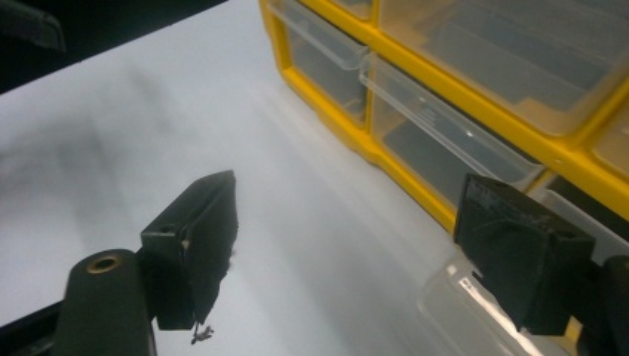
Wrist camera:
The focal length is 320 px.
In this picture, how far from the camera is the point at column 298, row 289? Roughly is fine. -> 23 centimetres
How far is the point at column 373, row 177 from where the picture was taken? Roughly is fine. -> 28 centimetres
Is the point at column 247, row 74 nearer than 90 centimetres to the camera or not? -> yes
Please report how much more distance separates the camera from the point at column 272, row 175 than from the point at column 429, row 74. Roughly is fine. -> 11 centimetres
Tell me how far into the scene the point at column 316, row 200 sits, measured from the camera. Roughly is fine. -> 27 centimetres
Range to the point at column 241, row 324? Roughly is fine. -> 22 centimetres
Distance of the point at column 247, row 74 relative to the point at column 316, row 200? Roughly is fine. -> 19 centimetres
